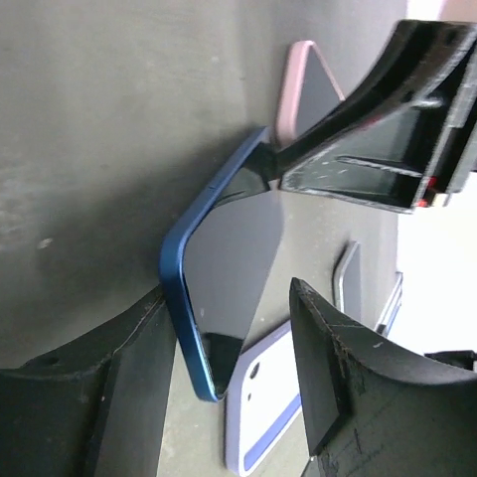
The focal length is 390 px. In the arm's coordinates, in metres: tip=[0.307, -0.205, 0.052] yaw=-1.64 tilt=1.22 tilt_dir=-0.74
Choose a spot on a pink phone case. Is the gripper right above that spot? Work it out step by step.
Pink phone case: pixel (303, 49)
Going straight down, the gripper lands at: (210, 286)
Gap right in the image ~ 0.119 m
Gap up in the image ~ 0.140 m
Image right, in the arm's axes = (cos(yaw), sin(yaw)) = (cos(-1.64), sin(-1.64)) = (-0.069, -0.998)
Image up, in the arm's axes = (-sin(yaw), cos(yaw)) = (0.998, -0.069)
Move = gap right * image right + gap up * image up = 0.119 * (-0.069, -0.998) + 0.140 * (0.998, -0.069) = (0.132, -0.128) m
New position = tip + move = (0.307, -0.205) + (0.132, -0.128) = (0.439, -0.333) m
Distance to move = sqrt(0.132**2 + (-0.128)**2) = 0.184 m
Lined up (within 0.02 m)? 0.184 >= 0.02, so no
